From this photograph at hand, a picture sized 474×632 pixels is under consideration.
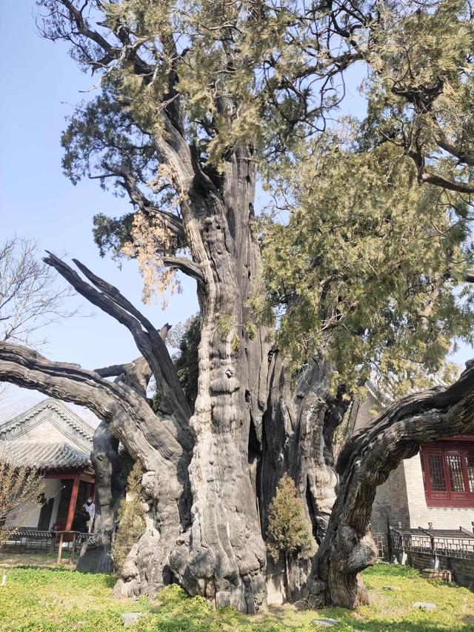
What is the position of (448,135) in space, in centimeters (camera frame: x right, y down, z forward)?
(222, -190, 504)

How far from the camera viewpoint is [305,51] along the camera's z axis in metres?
5.84

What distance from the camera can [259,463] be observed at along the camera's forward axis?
970 centimetres

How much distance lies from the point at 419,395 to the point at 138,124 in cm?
940

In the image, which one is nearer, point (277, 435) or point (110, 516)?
point (277, 435)

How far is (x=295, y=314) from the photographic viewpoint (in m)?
6.09

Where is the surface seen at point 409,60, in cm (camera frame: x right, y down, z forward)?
(178, -263, 493)

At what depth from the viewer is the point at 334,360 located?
6414 millimetres

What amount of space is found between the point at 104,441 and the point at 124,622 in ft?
24.1

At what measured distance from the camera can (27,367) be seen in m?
9.80

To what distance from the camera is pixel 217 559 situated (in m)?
7.05

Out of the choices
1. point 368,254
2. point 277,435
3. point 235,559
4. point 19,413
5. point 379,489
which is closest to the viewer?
point 368,254

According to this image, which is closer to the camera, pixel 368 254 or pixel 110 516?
pixel 368 254

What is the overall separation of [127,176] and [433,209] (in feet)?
27.3

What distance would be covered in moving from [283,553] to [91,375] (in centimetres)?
506

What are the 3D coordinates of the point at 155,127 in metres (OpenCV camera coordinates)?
(-1.75, -4.05, 10.27)

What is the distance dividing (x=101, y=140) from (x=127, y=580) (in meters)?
10.6

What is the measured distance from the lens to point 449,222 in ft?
21.9

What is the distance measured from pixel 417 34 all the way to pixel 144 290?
6671 millimetres

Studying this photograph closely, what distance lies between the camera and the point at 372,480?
6090 mm

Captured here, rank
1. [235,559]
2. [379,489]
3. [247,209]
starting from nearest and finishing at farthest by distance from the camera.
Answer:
1. [235,559]
2. [247,209]
3. [379,489]

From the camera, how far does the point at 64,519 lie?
714 inches

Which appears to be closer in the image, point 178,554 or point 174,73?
point 178,554
